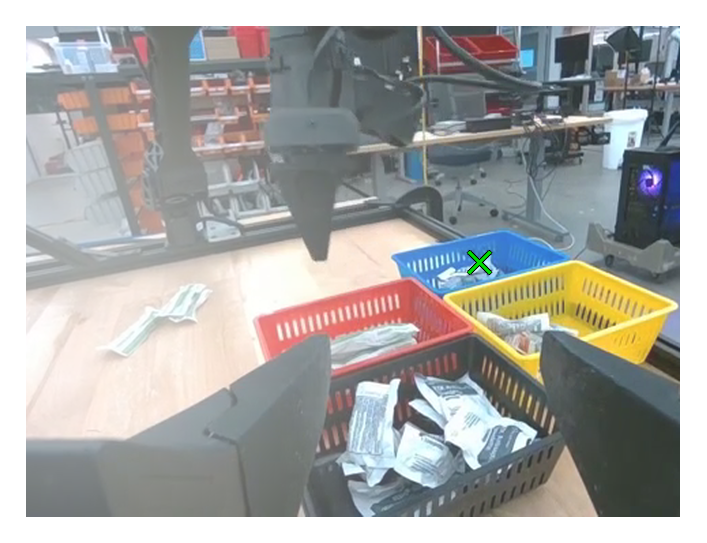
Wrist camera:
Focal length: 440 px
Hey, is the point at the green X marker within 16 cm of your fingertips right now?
No.

